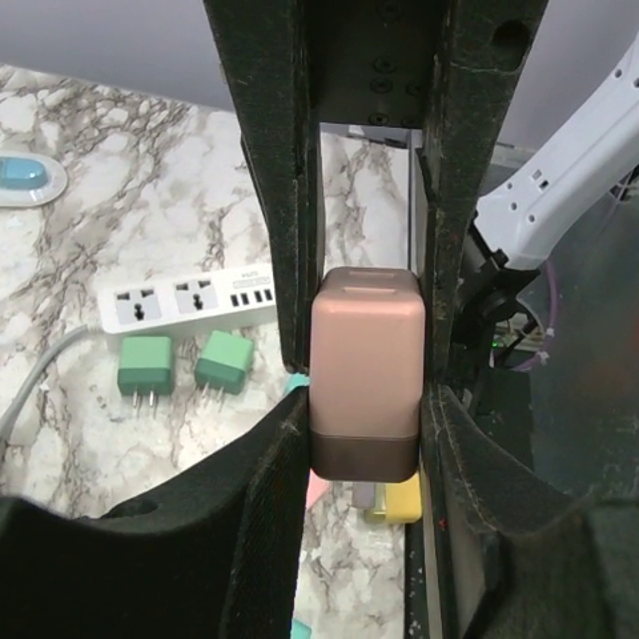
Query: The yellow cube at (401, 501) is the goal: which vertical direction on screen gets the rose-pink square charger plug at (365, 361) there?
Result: Down.
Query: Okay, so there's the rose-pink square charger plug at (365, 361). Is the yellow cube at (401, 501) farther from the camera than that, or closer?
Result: Farther.
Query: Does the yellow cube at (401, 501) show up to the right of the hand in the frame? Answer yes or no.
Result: Yes.
